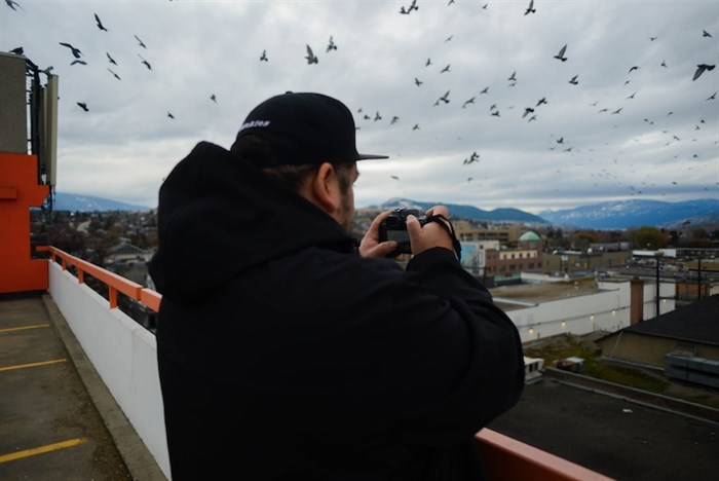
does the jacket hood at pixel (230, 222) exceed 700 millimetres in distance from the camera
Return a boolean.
true

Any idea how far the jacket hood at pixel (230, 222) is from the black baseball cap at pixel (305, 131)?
The distance of the jacket hood at pixel (230, 222) from the black baseball cap at pixel (305, 131) is about 195 millimetres.

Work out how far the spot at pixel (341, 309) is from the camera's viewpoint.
In this image, the depth of the spot at pixel (341, 309) is roughly 860 millimetres.

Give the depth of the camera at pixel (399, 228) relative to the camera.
The picture puts the camera at pixel (399, 228) at a depth of 978 millimetres.

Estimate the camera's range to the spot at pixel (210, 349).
From the viewpoint of this photo, the spot at pixel (210, 349) is 879 millimetres away.

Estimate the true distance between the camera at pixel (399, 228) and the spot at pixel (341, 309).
The straight-line distance between the camera at pixel (399, 228) and the spot at pixel (341, 309) is 202 millimetres.

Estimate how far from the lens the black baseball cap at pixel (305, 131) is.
The camera is separated from the black baseball cap at pixel (305, 131) by 906 millimetres.

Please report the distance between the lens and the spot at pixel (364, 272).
Measured from the camera, the spot at pixel (364, 272) is 870 millimetres away.

